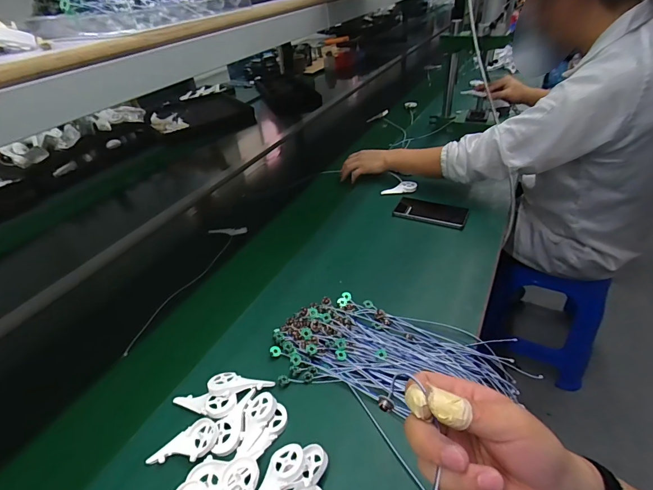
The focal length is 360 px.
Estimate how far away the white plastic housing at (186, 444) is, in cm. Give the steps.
Edges: (149, 465), (208, 418)
Physical size ≈ 9.8 cm
Size in pixels = √((208 − 149)² + (465 − 418)²) = 75 px
Depth = focal length × physical size ÷ size in pixels = 360 × 9.8 ÷ 75 = 47.0 cm
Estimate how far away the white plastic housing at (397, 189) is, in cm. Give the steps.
Edges: (381, 191), (417, 187)
Physical size ≈ 9.4 cm
Size in pixels = √((417 − 381)² + (191 − 187)²) = 36 px
Depth = focal length × physical size ÷ size in pixels = 360 × 9.4 ÷ 36 = 94.0 cm
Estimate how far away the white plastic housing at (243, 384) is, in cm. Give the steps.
Edges: (208, 391), (275, 382)
Physical size ≈ 10.0 cm
Size in pixels = √((275 − 208)² + (391 − 382)²) = 68 px
Depth = focal length × physical size ÷ size in pixels = 360 × 10.0 ÷ 68 = 52.9 cm
